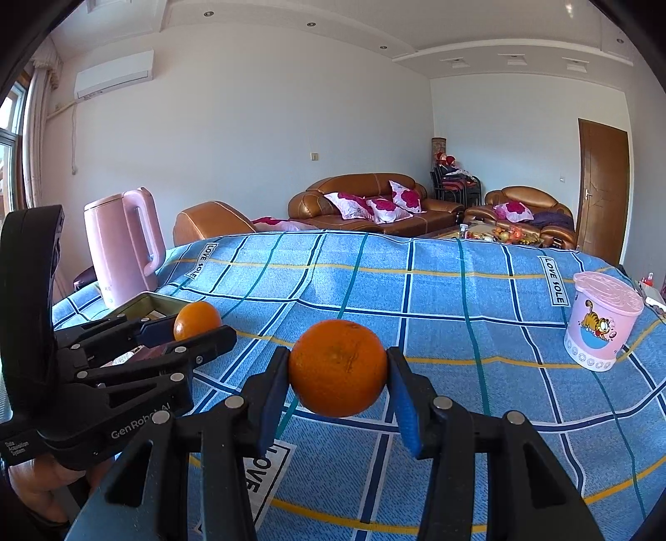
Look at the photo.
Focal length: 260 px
- which farther the spot at (544, 224) or the spot at (439, 184): the spot at (439, 184)
- the spot at (471, 178) camera depth: 3.26m
- the spot at (327, 140) depth value: 2.60m
- extra depth of the spot at (263, 77) over the spot at (542, 350): 1.68m
- the spot at (514, 319) / the spot at (542, 350) distance: 0.06m
- the spot at (514, 319) camera range: 0.27m
- spatial distance the spot at (471, 178) to the spot at (327, 140): 2.27m
- spatial distance the spot at (439, 184) to the spot at (263, 77): 2.89m
